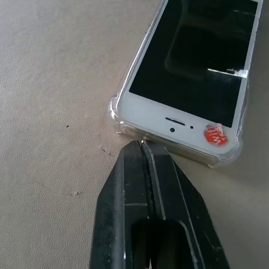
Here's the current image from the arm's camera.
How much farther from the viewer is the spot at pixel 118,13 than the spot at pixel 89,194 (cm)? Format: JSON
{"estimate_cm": 5.3}
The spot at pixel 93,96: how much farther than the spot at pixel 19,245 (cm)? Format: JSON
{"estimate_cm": 3.2}
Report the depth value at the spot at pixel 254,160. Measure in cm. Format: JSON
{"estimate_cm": 10.6}
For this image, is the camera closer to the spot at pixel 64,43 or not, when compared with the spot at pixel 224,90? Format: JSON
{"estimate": false}
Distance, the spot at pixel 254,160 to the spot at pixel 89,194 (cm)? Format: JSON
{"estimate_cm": 7.7}
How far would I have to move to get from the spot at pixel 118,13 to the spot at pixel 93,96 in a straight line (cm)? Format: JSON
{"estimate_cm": 7.0}
